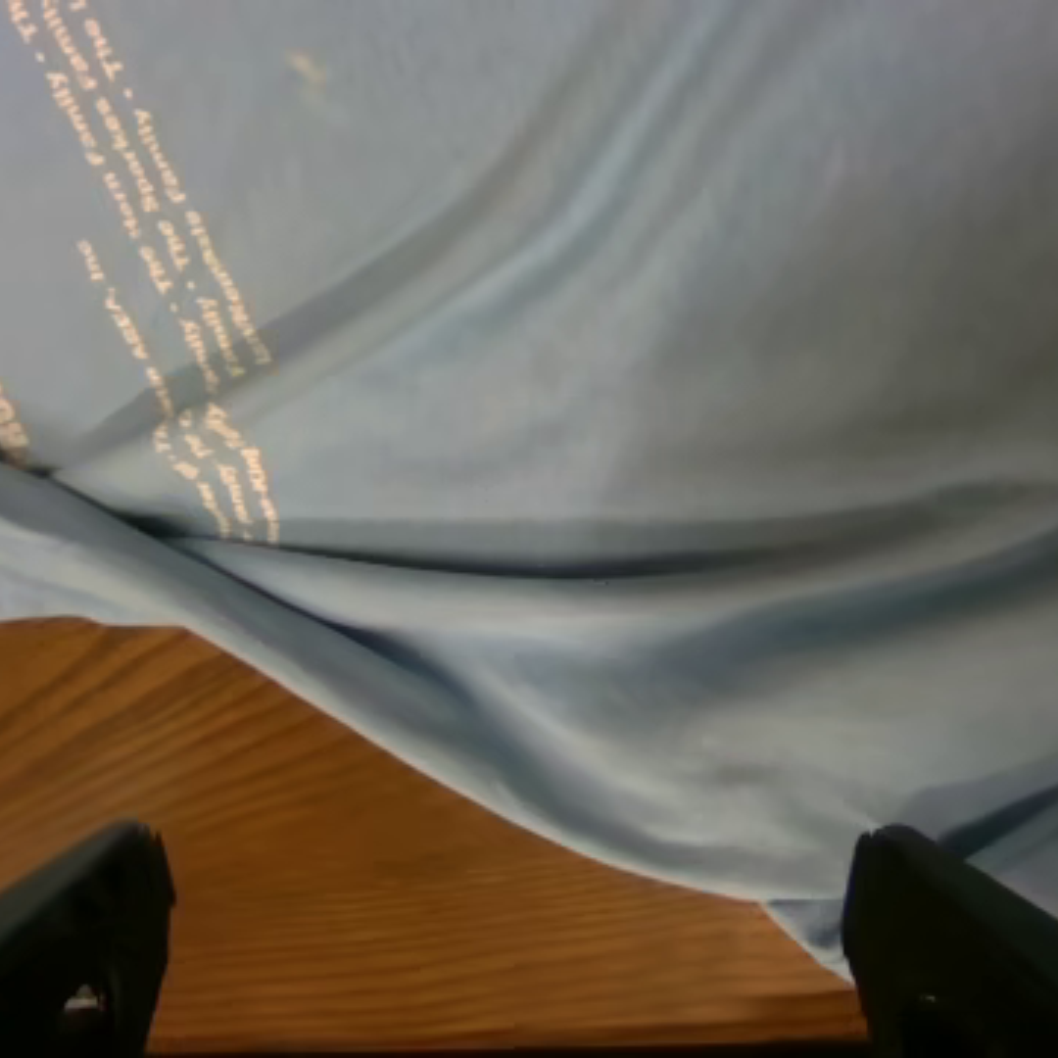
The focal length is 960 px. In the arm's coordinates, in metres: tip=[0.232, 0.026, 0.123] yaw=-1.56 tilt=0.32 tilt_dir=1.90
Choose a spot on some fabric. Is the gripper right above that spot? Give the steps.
Fabric: at (753, 398)
Going straight down, the gripper lands at: (698, 389)
Offset right in the image ≈ 0.012 m
Offset up in the image ≈ 0.000 m
Image right, in the arm's axes = (cos(yaw), sin(yaw)) = (cos(-1.56), sin(-1.56)) = (0.011, -1.000)
Image up, in the arm's axes = (-sin(yaw), cos(yaw)) = (1.000, 0.011)
Move = offset right · image right + offset up · image up = 0.012 · (0.011, -1.000) + 0.000 · (1.000, 0.011) = (0.000, -0.012) m
Target = tip + move = (0.232, 0.026) + (0.000, -0.012) = (0.232, 0.014) m
Length of the move = √(0.000² + (-0.012)²) = 0.012 m
Lined up (within 0.02 m)? 0.012 < 0.02, so yes
